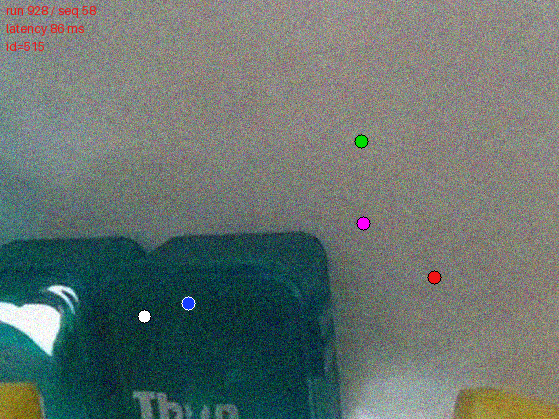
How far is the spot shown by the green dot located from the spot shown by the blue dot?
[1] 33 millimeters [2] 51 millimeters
[1] 33 millimeters
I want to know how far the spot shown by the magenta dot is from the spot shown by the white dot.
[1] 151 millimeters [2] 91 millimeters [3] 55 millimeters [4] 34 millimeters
[4] 34 millimeters
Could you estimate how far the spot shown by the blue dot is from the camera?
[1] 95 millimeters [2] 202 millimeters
[1] 95 millimeters
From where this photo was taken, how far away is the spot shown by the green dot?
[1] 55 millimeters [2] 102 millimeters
[2] 102 millimeters
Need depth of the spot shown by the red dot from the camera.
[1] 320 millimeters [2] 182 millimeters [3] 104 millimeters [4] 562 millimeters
[3] 104 millimeters
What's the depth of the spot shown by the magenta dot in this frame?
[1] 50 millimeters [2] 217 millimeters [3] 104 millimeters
[3] 104 millimeters
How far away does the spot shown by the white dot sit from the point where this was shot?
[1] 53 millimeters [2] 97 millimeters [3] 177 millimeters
[2] 97 millimeters
